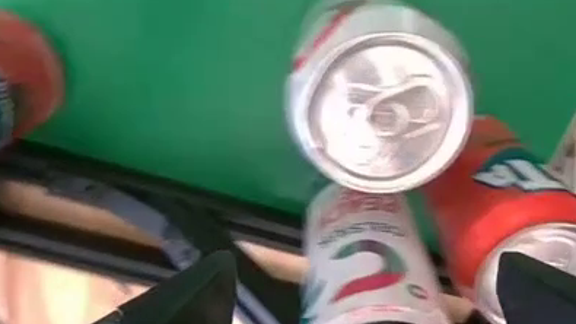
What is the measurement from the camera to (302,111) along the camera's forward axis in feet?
0.516

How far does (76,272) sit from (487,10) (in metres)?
0.309

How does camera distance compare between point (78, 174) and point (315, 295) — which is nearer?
point (315, 295)

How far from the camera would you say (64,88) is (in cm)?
27.9

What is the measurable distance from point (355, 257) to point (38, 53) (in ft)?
0.623

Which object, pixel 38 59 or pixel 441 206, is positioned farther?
pixel 38 59

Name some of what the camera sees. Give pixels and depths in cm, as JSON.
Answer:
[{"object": "silver can", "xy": [376, 88], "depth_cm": 15.0}, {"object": "red can", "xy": [519, 213], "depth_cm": 17.3}]

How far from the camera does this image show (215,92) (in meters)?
0.280

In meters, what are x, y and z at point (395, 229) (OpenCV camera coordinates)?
(0.046, 0.029, 0.197)

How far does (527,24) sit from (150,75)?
0.213 metres

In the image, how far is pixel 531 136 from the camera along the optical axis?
284mm

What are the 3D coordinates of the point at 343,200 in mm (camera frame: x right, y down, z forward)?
(27, 19, 225)

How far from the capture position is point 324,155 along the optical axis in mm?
162

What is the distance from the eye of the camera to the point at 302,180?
0.302 meters

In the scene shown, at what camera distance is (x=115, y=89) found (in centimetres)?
28.1

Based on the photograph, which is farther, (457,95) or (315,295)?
(315,295)

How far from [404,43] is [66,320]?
321mm

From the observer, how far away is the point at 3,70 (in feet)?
0.730
